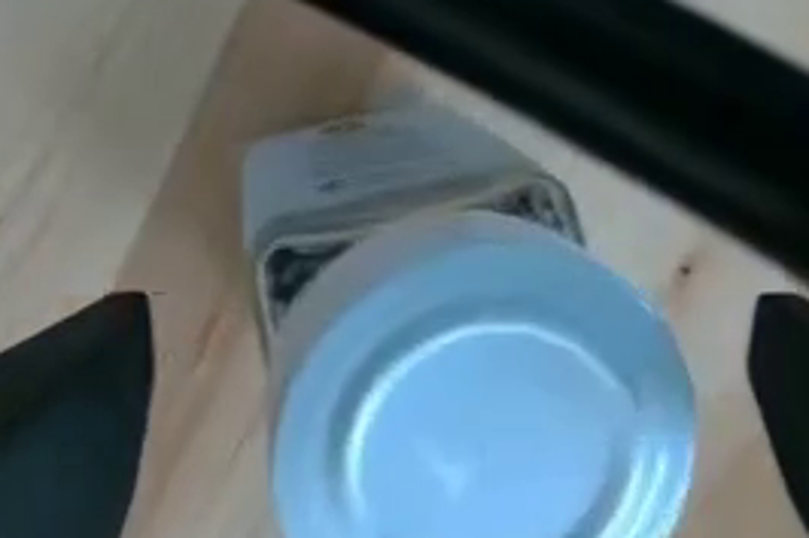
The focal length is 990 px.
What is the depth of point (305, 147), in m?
0.18
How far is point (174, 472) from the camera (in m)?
0.22
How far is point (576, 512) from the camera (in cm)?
10.1
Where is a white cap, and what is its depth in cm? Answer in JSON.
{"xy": [485, 424], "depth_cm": 9.8}
